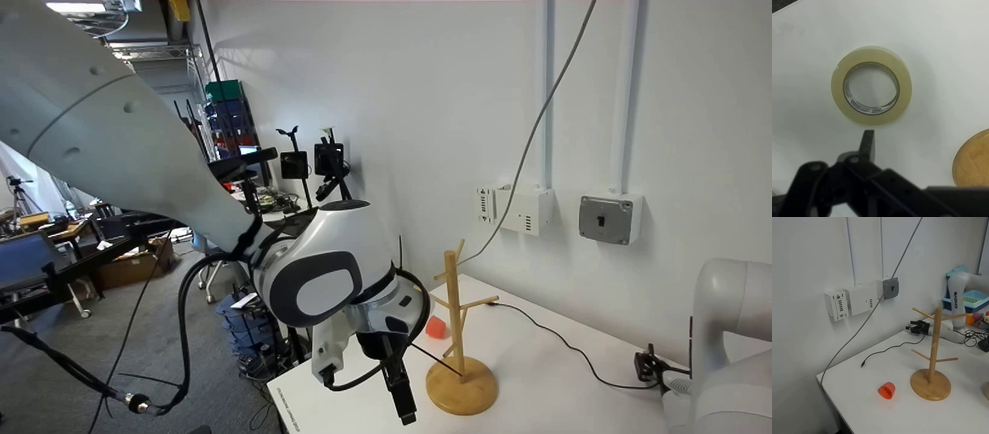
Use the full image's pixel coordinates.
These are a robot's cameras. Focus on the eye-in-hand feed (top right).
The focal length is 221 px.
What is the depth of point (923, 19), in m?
0.296
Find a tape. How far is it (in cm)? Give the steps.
Location: (905, 87)
Edge pixels: (836, 67), (908, 105)
Span in pixels = sqrt((908 - 836)**2 + (105 - 67)**2) = 81 px
Physical span ~ 11.6 cm
Distance from the camera = focal length * physical span / span in pixels = 221 * 11.6 / 81 = 31.6 cm
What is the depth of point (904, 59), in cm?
32.0
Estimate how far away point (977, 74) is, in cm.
32.5
